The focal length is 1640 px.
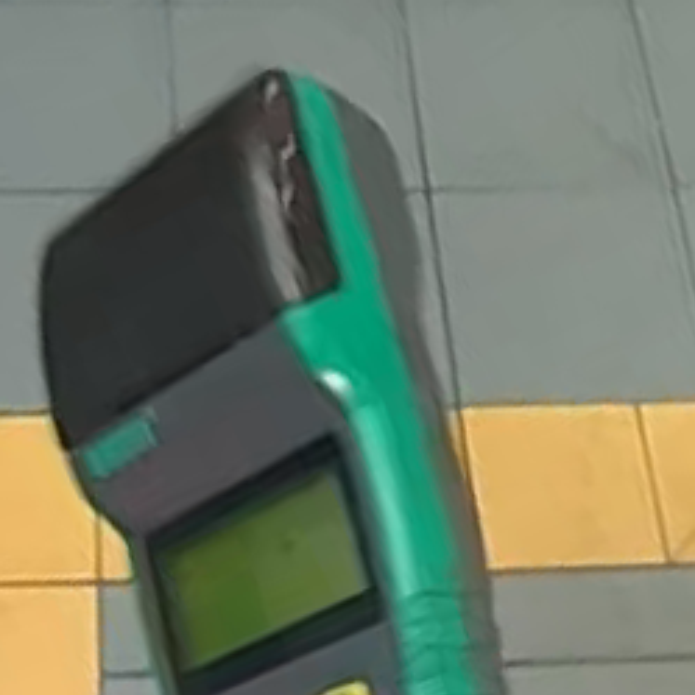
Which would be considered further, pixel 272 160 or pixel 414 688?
pixel 272 160

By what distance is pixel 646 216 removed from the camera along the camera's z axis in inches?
84.58

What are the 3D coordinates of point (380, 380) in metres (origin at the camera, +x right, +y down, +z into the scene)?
(0.007, 0.008, 0.369)

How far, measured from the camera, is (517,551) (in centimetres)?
179.3

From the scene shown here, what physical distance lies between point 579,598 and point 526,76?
2.432 ft

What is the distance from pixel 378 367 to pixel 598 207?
1.809 meters

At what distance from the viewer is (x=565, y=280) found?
6.997 ft

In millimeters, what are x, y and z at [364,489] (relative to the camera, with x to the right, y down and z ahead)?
(4, 31, 362)

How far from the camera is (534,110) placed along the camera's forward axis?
2.177 metres

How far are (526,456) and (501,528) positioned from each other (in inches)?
4.03

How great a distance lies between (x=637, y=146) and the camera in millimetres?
2187

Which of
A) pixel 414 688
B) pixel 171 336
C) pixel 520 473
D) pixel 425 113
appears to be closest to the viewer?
pixel 414 688

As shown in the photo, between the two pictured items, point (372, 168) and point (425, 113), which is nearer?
point (372, 168)

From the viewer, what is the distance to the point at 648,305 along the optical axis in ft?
7.027

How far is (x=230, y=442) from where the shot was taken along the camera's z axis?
386 mm

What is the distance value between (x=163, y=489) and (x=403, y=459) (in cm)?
6.7

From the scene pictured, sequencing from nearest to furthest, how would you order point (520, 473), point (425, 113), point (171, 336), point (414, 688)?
1. point (414, 688)
2. point (171, 336)
3. point (520, 473)
4. point (425, 113)

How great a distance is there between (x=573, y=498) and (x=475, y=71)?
0.638 m

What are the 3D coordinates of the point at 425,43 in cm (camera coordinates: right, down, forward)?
(10.1, -39.6, 218.0)

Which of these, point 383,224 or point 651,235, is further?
point 651,235

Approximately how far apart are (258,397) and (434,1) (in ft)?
6.229

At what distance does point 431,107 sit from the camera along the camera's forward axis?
214.6 cm

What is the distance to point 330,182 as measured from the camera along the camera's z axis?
39.1 cm
